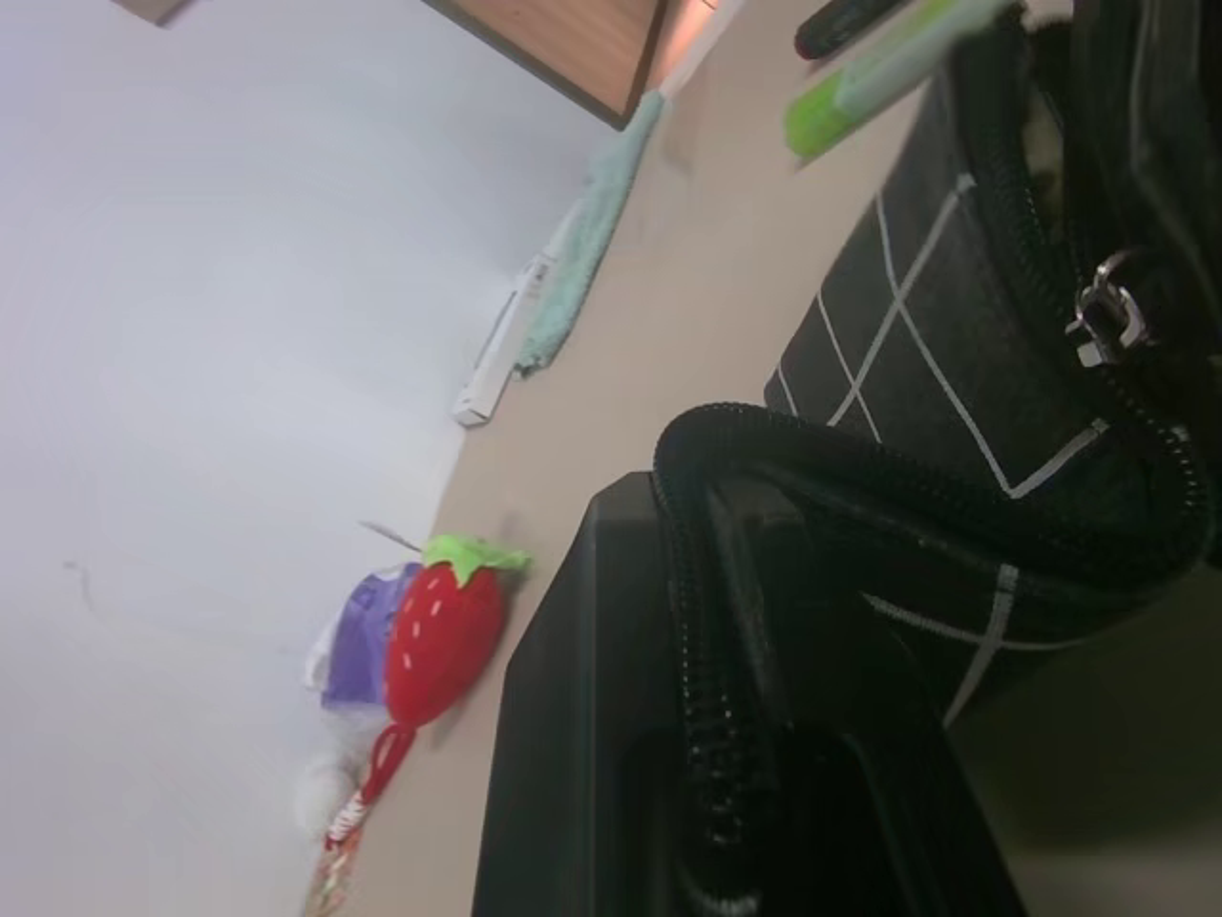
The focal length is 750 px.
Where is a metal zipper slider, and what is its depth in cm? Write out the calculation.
Position in the image: (1110, 316)
Endpoints: (1100, 265), (1110, 364)
Span in pixels = sqrt((1110 - 1100)^2 + (364 - 265)^2) = 100 px
Actual span ≈ 1.2 cm
Depth = focal length * actual span / span in pixels = 750 * 1.2 / 100 = 9.0 cm
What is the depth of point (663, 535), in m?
0.071
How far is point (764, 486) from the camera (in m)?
0.075
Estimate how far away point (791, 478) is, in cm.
8.4
